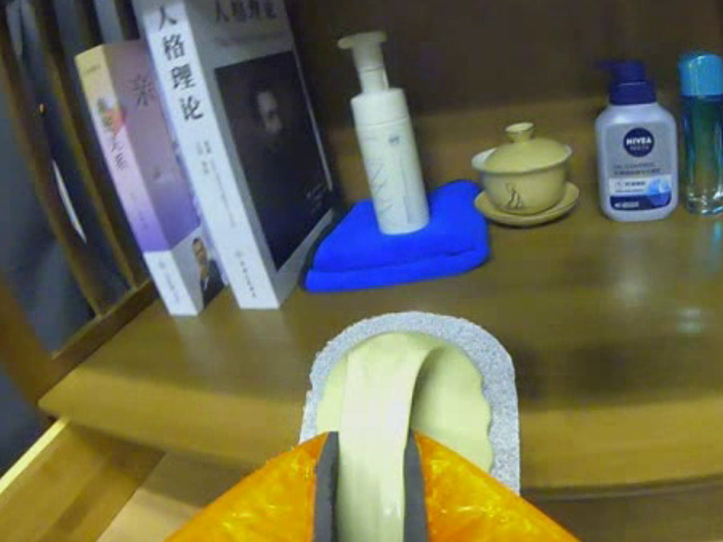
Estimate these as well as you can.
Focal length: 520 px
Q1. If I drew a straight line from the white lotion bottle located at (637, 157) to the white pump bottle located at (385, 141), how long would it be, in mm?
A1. About 193 millimeters.

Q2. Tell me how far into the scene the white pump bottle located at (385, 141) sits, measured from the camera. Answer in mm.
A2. About 391 millimeters.

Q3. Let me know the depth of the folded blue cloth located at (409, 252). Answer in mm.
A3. About 376 millimeters.

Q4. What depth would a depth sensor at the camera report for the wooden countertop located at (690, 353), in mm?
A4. About 230 millimeters.

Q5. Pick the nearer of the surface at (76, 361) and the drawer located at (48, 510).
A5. The drawer located at (48, 510).

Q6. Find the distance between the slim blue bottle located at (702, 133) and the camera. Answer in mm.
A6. About 323 millimeters.

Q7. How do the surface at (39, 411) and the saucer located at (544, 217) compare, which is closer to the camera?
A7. The surface at (39, 411).

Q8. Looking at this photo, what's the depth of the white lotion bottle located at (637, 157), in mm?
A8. About 342 millimeters.

